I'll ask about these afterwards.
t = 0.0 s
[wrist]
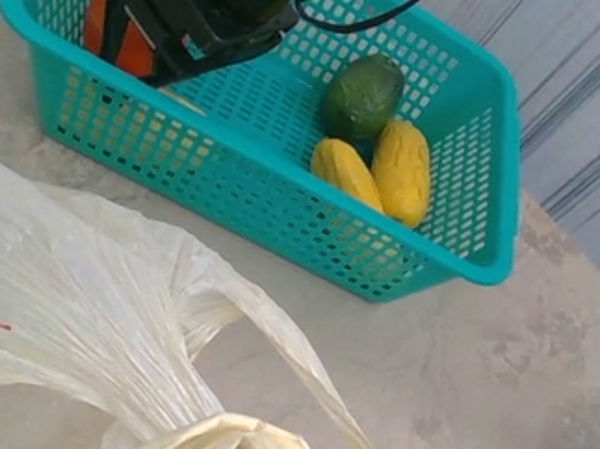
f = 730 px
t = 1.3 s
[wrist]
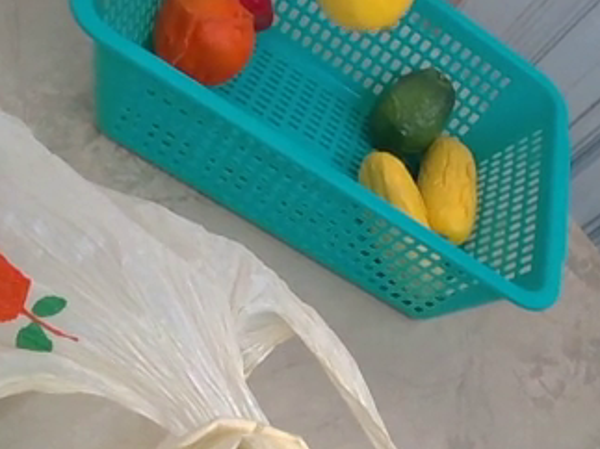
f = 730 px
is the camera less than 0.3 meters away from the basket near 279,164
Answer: no
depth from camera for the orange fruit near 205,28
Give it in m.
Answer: 0.508
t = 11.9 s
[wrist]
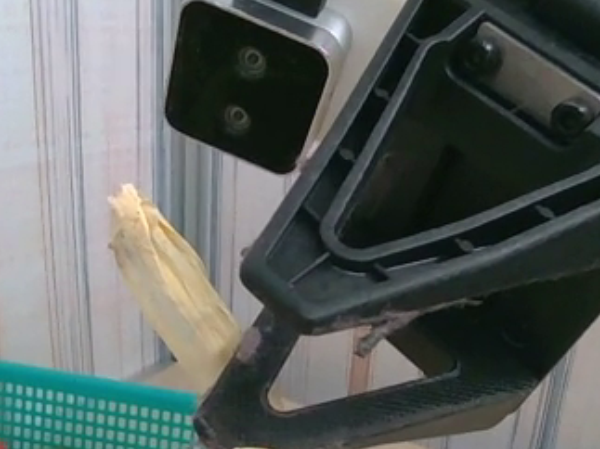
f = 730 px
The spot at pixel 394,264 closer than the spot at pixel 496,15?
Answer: yes
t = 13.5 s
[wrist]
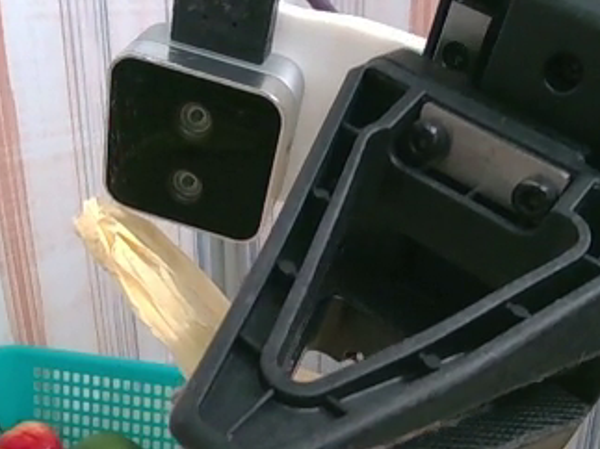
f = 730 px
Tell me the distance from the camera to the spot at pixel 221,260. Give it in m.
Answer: 0.948
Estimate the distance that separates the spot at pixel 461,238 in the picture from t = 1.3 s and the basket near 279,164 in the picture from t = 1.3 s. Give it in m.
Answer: 0.187
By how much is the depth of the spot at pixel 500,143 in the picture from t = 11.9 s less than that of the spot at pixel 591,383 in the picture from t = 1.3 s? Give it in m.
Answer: 0.466
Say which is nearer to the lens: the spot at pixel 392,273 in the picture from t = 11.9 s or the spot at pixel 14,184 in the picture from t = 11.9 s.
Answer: spot at pixel 392,273 in the picture from t = 11.9 s
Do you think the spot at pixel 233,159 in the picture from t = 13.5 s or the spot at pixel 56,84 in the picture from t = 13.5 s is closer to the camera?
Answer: spot at pixel 233,159 in the picture from t = 13.5 s
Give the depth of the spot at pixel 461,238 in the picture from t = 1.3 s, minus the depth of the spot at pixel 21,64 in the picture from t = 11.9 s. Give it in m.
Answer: -0.151
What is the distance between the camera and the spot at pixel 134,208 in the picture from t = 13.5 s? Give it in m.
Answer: 0.184
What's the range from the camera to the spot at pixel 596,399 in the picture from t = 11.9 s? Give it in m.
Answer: 0.728
